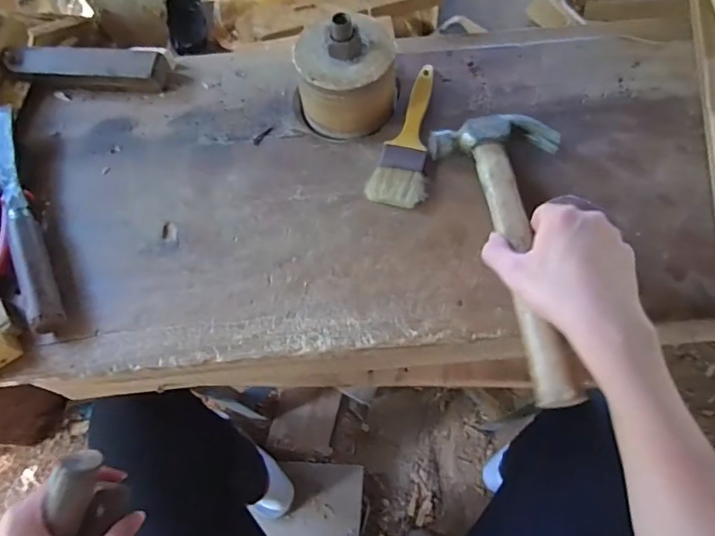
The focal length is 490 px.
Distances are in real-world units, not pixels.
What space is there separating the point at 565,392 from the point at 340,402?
823 mm

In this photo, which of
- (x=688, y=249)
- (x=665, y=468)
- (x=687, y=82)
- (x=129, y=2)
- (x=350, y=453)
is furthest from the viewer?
(x=350, y=453)

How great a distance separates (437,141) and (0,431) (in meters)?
1.14

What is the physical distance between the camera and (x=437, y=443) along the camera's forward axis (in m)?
1.11

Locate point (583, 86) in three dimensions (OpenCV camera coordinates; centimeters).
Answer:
(24.4, -19.7, 53.7)

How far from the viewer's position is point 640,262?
1.501 feet

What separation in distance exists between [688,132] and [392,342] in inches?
14.60

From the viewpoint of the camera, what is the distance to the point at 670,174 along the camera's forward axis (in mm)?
487

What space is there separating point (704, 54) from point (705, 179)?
0.16 metres

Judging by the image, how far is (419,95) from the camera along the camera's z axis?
532 mm

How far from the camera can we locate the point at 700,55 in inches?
20.96

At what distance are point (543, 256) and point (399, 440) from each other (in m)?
0.85

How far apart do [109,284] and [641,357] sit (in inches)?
18.15

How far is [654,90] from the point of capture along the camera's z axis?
530 mm

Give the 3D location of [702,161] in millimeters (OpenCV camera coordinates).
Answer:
(336, -104, 487)

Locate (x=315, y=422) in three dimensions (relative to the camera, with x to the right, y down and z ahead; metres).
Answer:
(-0.095, 0.351, 1.123)

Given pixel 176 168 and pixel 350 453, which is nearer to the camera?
pixel 176 168

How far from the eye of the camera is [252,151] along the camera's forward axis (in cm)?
53.1

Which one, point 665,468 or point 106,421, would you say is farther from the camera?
point 106,421

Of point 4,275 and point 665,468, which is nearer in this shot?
point 665,468

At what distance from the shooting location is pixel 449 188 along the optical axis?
1.609 feet

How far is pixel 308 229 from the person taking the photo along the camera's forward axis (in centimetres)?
49.2

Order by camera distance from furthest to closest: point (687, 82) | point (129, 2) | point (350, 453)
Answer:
point (350, 453)
point (129, 2)
point (687, 82)
